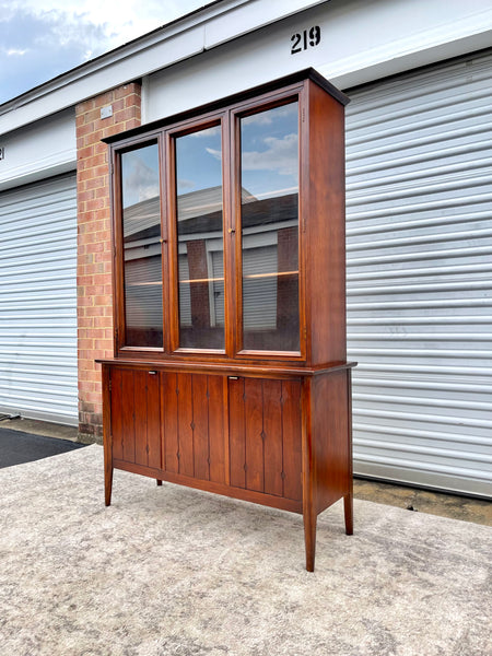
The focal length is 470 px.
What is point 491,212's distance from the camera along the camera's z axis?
2793 mm

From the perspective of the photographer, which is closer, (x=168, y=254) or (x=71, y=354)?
(x=168, y=254)

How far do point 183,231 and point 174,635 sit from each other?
1.90 m

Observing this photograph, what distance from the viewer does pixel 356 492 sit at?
3043 millimetres

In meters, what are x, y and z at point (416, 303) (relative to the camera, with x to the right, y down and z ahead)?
(1.10, -0.16, 3.04)

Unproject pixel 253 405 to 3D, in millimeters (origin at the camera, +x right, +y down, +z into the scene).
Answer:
(34, 372, 2275)

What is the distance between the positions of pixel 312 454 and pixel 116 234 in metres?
1.76

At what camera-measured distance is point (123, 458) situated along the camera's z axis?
2840 mm

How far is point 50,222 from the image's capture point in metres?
5.36

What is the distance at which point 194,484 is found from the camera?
8.24ft

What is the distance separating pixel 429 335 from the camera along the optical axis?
301cm

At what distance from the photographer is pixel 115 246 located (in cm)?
289

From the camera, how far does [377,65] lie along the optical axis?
9.63 feet

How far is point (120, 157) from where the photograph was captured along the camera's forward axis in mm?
2865

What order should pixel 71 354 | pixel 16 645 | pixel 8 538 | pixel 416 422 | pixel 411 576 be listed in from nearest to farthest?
pixel 16 645 → pixel 411 576 → pixel 8 538 → pixel 416 422 → pixel 71 354

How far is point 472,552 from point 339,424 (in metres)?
0.82

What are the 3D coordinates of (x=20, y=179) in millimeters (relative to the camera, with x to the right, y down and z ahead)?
(-2561, -1681, 5348)

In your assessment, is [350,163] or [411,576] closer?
[411,576]

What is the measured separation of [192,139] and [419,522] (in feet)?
7.85

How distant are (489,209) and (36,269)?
4769 mm

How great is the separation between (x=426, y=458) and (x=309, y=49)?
2.82 m

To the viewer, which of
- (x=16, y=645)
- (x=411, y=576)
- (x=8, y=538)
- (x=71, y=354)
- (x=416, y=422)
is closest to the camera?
(x=16, y=645)

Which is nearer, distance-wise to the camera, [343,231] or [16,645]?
[16,645]
